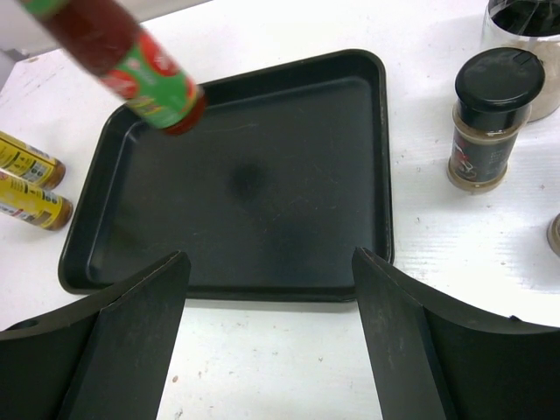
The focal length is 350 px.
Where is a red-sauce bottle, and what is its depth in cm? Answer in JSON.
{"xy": [96, 31], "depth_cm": 22.0}
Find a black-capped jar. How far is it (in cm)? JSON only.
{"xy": [499, 82], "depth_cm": 17.7}
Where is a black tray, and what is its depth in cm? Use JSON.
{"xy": [271, 192], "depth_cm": 32.9}
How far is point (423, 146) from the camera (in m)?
0.291
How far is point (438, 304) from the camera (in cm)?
8.4
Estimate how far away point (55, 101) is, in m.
0.550
